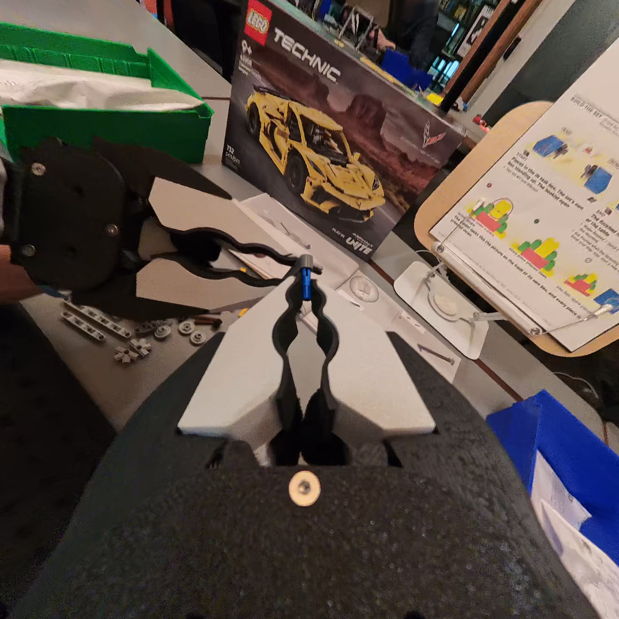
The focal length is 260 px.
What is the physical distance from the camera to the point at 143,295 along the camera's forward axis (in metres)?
0.14

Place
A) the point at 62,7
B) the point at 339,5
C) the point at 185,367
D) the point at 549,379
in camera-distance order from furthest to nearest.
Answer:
1. the point at 339,5
2. the point at 62,7
3. the point at 549,379
4. the point at 185,367

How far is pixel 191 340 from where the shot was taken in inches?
13.13

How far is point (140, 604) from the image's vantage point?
0.122 feet

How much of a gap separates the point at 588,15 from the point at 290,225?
145.94 inches

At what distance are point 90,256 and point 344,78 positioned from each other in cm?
43.9

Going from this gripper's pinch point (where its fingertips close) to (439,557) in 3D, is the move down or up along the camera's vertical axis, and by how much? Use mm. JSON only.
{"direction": "down", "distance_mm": 55}

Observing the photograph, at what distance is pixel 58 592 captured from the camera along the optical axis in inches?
1.61

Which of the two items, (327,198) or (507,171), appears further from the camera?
(327,198)

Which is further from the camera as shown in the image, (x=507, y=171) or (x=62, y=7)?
(x=62, y=7)

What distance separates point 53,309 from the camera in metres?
0.30

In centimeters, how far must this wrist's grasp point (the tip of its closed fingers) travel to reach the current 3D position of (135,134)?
45.8

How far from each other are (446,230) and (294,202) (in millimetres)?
301

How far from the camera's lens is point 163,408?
0.225ft

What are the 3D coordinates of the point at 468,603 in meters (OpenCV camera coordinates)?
(0.023, 0.042, 0.037)

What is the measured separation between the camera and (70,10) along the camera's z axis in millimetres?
667

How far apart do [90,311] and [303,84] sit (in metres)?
0.45

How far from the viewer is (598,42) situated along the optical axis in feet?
7.36

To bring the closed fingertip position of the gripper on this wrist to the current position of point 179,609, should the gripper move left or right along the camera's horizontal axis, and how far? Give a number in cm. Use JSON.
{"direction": "left", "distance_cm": 1.8}

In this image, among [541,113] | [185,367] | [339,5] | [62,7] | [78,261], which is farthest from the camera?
[339,5]

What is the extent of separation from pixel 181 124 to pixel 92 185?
41.7cm

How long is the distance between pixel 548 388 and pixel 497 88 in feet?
11.52

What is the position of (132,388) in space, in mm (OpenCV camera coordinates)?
(-194, 87, 285)

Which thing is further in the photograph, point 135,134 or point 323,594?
point 135,134

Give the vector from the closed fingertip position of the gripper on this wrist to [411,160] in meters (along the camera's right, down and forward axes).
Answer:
(0.164, -0.224, 0.264)

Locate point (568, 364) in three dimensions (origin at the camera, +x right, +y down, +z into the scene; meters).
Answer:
(1.971, 0.415, 1.973)

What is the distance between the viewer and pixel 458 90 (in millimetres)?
1173
